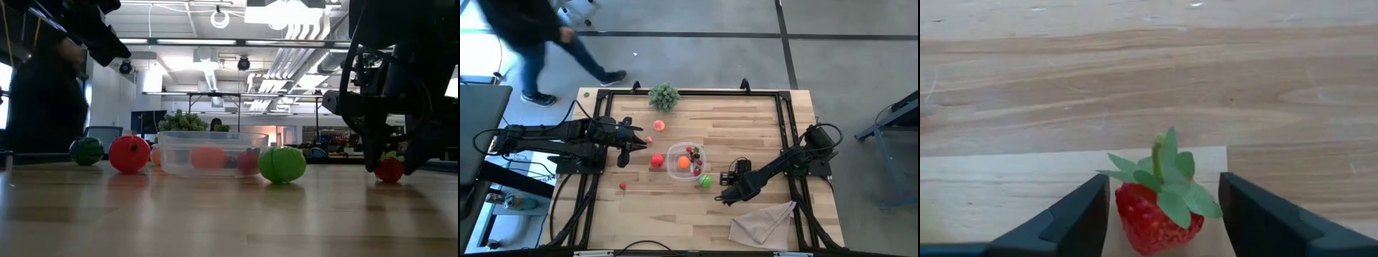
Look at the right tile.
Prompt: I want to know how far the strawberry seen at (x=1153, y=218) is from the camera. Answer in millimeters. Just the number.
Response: 94

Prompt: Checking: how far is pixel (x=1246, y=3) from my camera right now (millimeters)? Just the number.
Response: 129

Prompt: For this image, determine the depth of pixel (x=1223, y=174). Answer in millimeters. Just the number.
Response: 104

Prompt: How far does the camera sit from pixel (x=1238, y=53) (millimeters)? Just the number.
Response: 126

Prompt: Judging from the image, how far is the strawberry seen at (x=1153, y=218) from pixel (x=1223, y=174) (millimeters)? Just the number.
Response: 30

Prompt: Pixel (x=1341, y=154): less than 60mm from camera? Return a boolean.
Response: False

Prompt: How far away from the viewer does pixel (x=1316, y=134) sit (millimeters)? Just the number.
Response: 121

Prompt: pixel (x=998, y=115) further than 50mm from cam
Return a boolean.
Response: True

